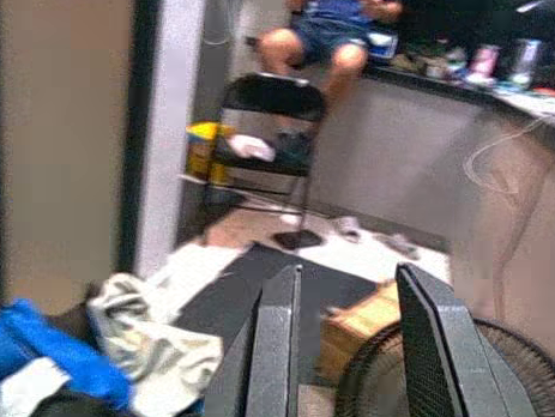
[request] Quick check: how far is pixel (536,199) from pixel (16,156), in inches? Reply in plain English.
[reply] In the real scene, pixel (536,199) and pixel (16,156) are separated by 47.1 in, point to point.
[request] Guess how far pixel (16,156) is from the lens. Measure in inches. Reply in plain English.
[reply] Pixel (16,156) appears at a camera distance of 38.6 in.
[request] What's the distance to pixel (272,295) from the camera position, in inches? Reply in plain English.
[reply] The camera is separated from pixel (272,295) by 3.6 in.
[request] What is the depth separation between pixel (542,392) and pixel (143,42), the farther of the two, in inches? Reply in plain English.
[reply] The extra depth of pixel (143,42) over pixel (542,392) is 19.4 in.
